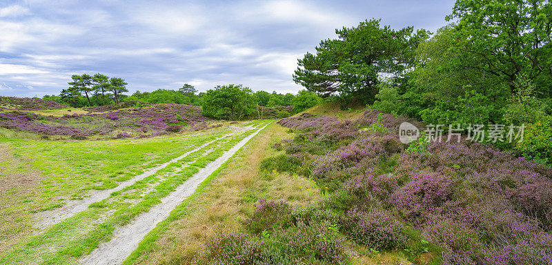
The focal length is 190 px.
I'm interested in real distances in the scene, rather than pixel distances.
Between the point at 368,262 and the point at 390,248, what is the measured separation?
28.9 inches

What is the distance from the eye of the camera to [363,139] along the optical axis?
11383 mm

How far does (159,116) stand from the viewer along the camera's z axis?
1797 inches

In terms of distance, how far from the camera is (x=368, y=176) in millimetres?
7098

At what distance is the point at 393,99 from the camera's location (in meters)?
18.7

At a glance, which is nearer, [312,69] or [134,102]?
[312,69]

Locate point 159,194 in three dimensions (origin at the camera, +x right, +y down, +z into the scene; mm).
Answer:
(-4783, 2569, 7770)

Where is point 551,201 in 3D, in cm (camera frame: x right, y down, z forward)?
(628, 158, 430)

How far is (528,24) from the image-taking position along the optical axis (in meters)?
8.05

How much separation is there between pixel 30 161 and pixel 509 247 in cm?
2059

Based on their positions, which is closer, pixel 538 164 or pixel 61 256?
pixel 61 256

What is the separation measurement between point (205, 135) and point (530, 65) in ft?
92.2

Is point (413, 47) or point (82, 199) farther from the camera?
point (413, 47)

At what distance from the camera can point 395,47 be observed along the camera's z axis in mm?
26828

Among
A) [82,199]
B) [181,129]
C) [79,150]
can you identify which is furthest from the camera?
[181,129]

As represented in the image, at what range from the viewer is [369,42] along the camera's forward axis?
27.4 m

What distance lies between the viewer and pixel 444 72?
1084 centimetres

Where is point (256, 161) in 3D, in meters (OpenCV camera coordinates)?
(-1.29, 1.88, 12.37)

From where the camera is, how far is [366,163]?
846cm

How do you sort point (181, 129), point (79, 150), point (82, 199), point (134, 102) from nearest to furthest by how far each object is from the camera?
point (82, 199) → point (79, 150) → point (181, 129) → point (134, 102)

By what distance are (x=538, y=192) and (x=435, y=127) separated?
725 cm

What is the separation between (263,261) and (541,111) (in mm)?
10381

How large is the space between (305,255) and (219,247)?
194cm
